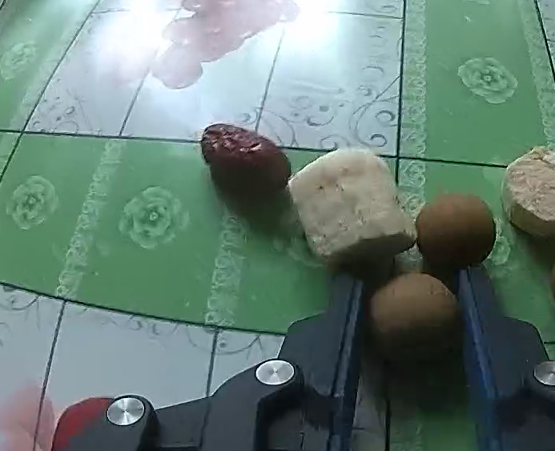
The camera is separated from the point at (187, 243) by 14.5 cm.
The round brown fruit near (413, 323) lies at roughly 10.7 cm from the camera.
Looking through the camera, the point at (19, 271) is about 14.6 cm away.
